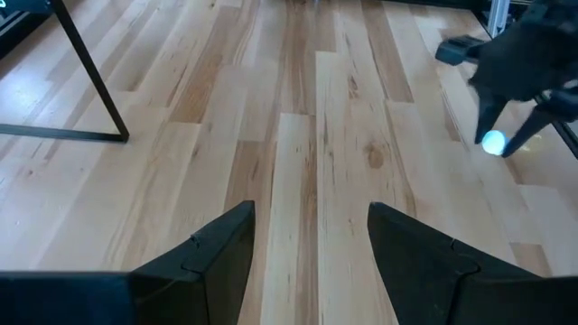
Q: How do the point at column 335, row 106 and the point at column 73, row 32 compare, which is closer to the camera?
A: the point at column 73, row 32
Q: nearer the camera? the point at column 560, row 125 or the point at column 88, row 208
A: the point at column 88, row 208
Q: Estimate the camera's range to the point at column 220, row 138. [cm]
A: about 31.7 centimeters
